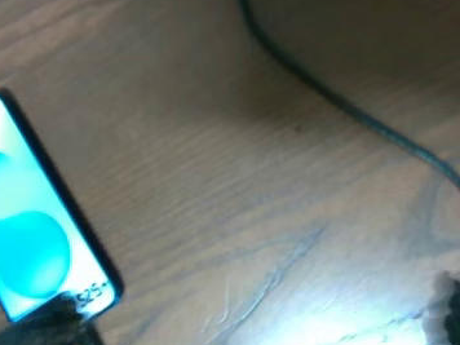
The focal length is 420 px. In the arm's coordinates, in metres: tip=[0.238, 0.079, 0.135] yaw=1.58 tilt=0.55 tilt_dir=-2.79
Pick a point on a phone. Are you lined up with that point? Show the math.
Phone: at (36, 247)
Where the gripper would land: (301, 253)
Gap right in the image ≈ -0.161 m
Gap up in the image ≈ 0.000 m
Image right, in the arm's axes = (cos(yaw), sin(yaw)) = (cos(1.58), sin(1.58)) = (-0.009, 1.000)
Image up, in the arm's axes = (-sin(yaw), cos(yaw)) = (-1.000, -0.009)
Move = gap right × image right + gap up × image up = -0.161 × (-0.009, 1.000) + 0.000 × (-1.000, -0.009) = (0.001, -0.161) m
New position = tip + move = (0.238, 0.079) + (0.001, -0.161) = (0.239, -0.082) m
Distance to move = √(0.001² + (-0.161)²) = 0.161 m
Lined up (within 0.02 m)? 0.161 ≥ 0.02, so no
